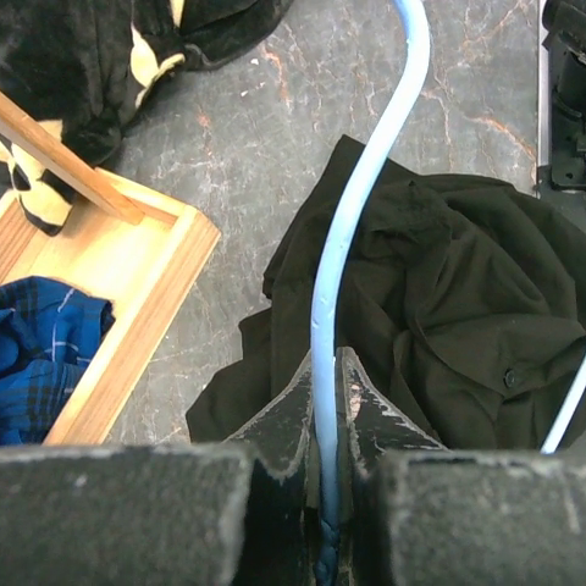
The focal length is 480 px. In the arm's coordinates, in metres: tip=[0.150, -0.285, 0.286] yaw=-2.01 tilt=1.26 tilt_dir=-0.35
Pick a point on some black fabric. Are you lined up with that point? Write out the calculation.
Black fabric: at (473, 296)
Going straight down, the gripper lands at: (413, 428)
Offset right in the picture: about 0.055 m
Offset up in the picture: about 0.089 m
Picture right, in the arm's axes = (cos(yaw), sin(yaw)) = (cos(-2.01), sin(-2.01)) = (-0.425, -0.905)
Picture up, in the arm's axes = (-sin(yaw), cos(yaw)) = (0.905, -0.425)
Move = offset right * picture right + offset up * picture up = 0.055 * (-0.425, -0.905) + 0.089 * (0.905, -0.425) = (0.057, -0.088) m
Target = tip + move = (0.150, -0.285) + (0.057, -0.088) = (0.207, -0.373) m
Length of the move = sqrt(0.057^2 + (-0.088)^2) = 0.105 m
Lined up (within 0.02 m)? 0.105 >= 0.02, so no
